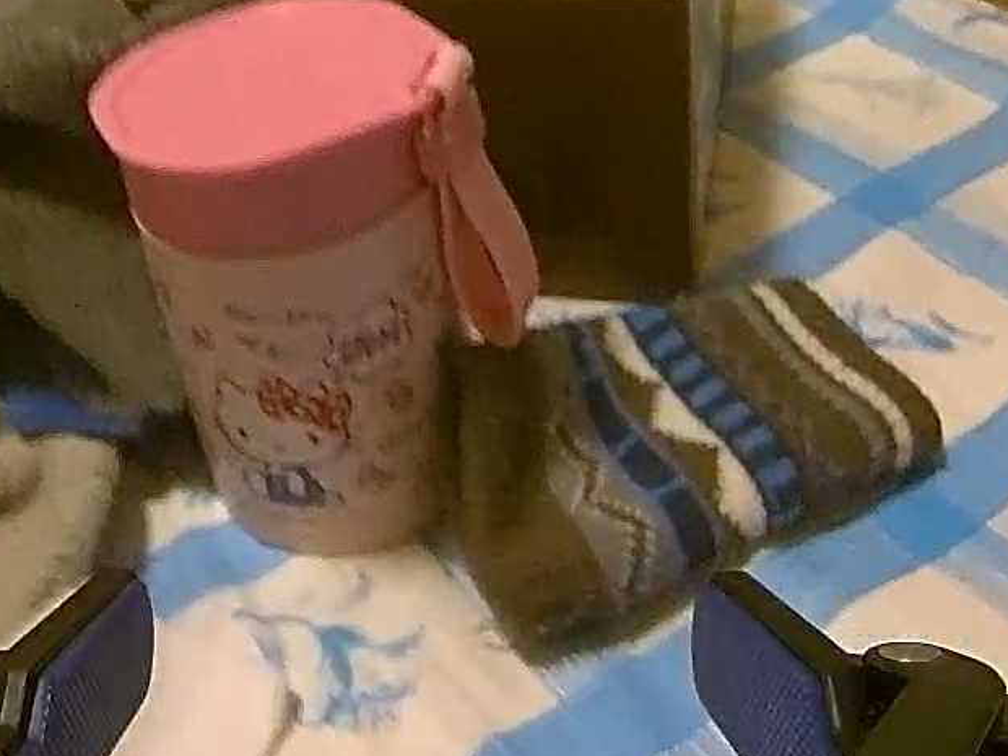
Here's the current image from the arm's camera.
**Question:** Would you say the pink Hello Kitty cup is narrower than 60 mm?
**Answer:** no

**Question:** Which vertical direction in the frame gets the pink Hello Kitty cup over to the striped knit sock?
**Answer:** down

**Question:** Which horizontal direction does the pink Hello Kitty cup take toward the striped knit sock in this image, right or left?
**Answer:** right

